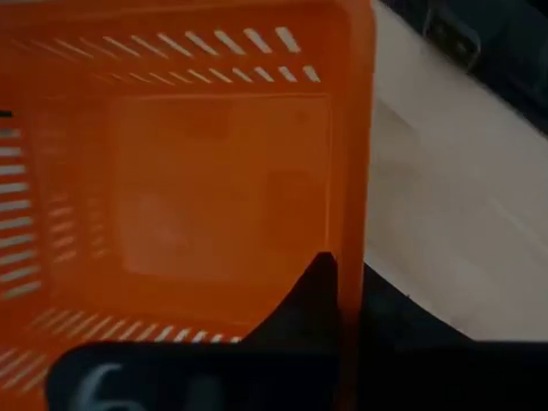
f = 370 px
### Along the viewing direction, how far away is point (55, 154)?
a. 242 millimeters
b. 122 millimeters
a.

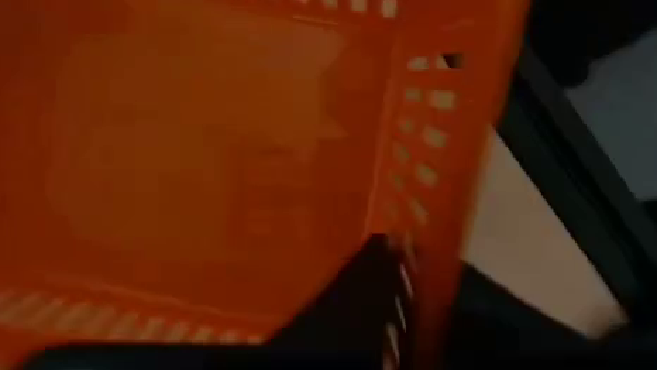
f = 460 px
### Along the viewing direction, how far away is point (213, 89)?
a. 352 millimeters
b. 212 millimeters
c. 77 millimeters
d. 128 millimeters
d.

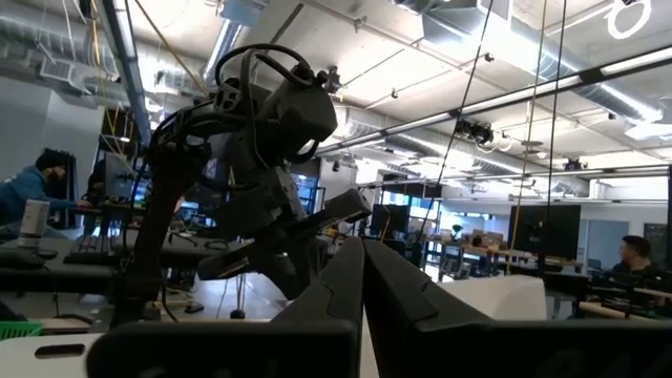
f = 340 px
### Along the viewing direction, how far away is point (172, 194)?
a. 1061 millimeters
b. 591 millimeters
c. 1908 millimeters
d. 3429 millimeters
b.

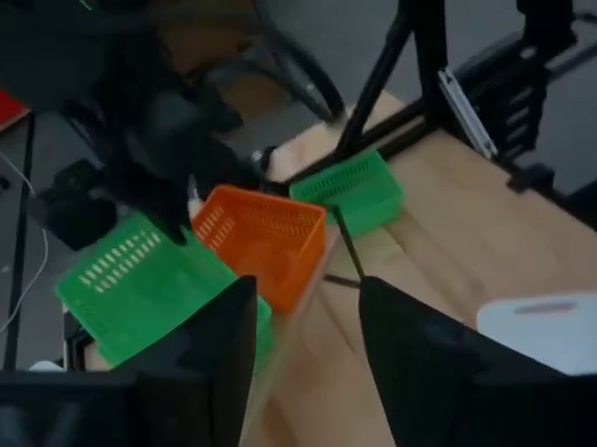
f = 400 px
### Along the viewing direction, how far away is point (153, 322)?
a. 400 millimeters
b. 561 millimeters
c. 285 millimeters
a.

